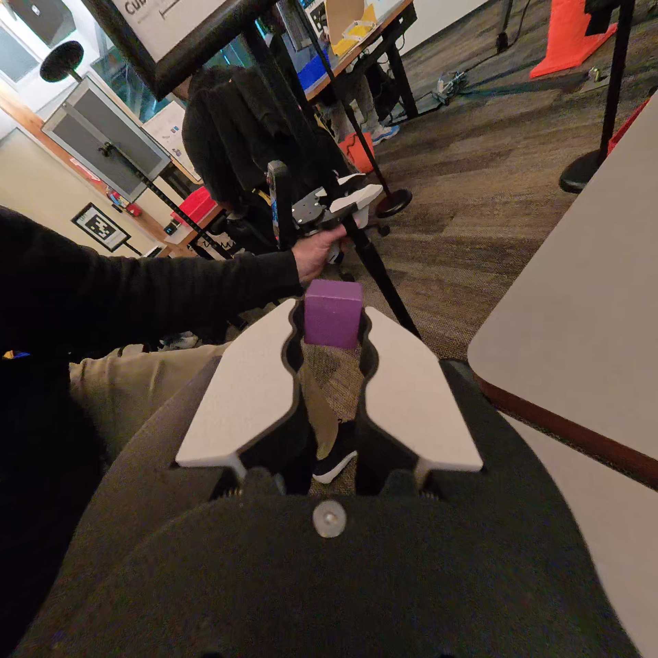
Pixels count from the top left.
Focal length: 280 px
In camera coordinates, the surface at x=620, y=167 has a depth of 211 millimeters.
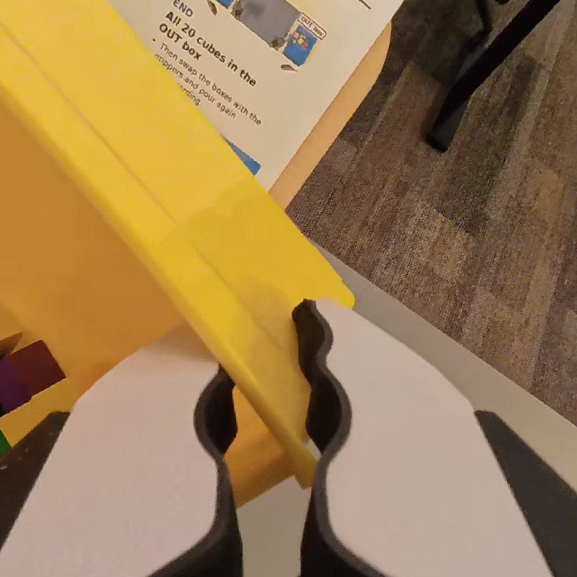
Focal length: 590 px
In camera coordinates, the surface at x=385, y=79 has a depth of 1968 millimeters.
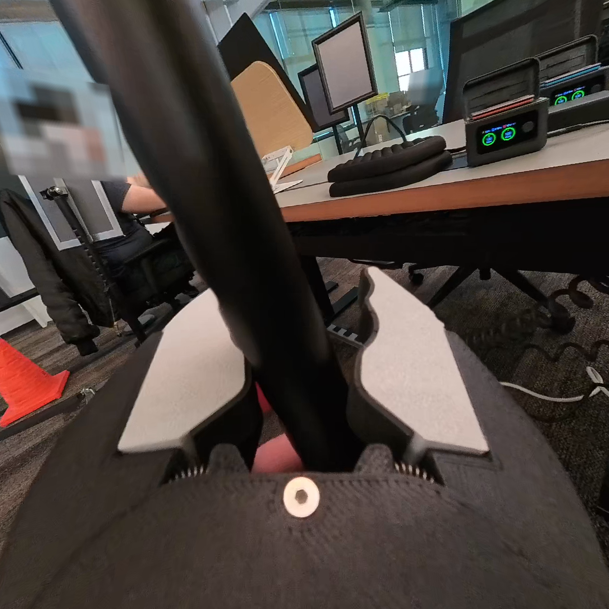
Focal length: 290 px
In camera coordinates, the surface at x=383, y=318 has a depth of 96 millimeters.
